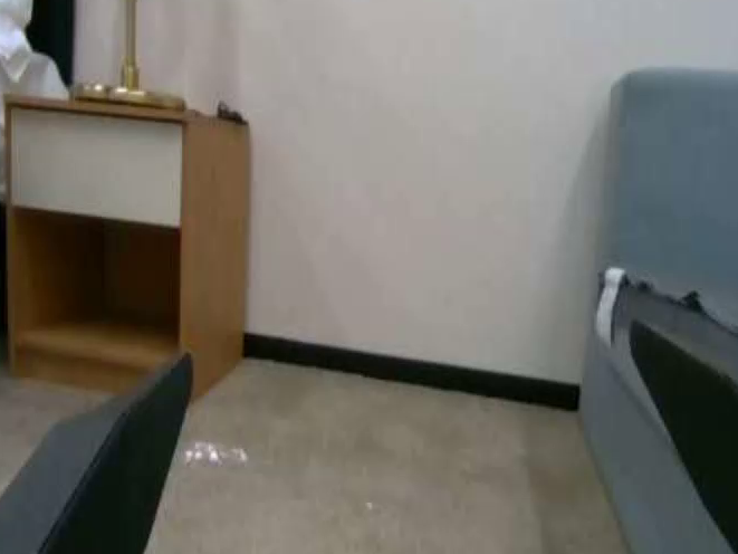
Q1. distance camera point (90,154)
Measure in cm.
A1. about 106.9 centimetres

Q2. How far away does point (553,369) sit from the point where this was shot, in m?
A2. about 1.293 metres

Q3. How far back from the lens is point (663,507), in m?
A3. about 0.652 metres

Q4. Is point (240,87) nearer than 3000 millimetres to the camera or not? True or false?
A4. true

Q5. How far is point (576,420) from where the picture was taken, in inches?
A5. about 48.6 inches

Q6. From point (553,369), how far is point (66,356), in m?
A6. about 1.073 metres

